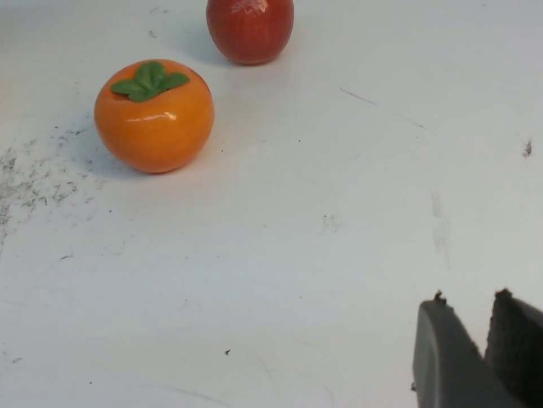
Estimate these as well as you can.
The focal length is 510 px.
Q1. Given 4.5in, is the surface at (342, 340) nearer the camera than that?
A1. No.

Q2. Could you work out the distance between the surface at (72, 381) and the surface at (480, 97) (inches)?
A2. 13.7in.

Q3. What margin of depth does the surface at (72, 381) have over the surface at (504, 340) (inches)?
A3. 6.0in.

Q4. What's the camera depth reading for the surface at (480, 97) (inches)?
A4. 16.0in.

